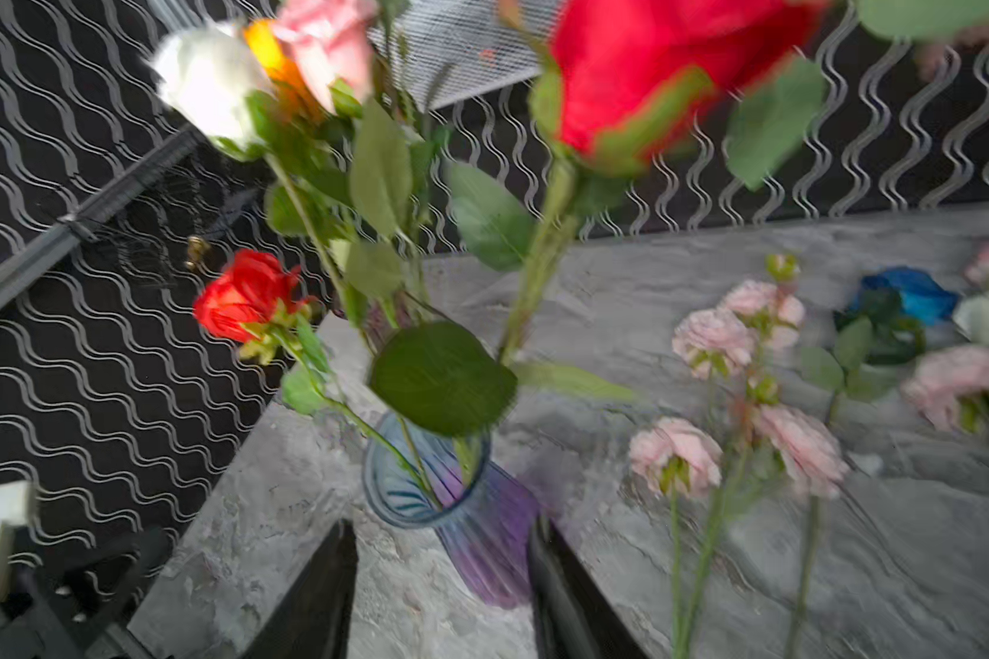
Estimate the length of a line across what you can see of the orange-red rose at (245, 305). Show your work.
Physical size ≈ 6.7 cm
Endpoints: (218, 336), (281, 266)
Size in the image = sqrt((281 - 218)^2 + (336 - 266)^2) = 94 px
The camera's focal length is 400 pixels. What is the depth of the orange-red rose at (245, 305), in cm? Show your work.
Depth = focal length * physical size / size in the image = 400 * 6.7 / 94 = 28.5 cm
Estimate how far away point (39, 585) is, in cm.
26.4
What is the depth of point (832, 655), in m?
0.295
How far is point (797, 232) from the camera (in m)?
0.542
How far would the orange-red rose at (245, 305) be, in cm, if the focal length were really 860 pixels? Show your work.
Depth = focal length * physical size / size in the image = 860 * 6.7 / 94 = 61.3 cm
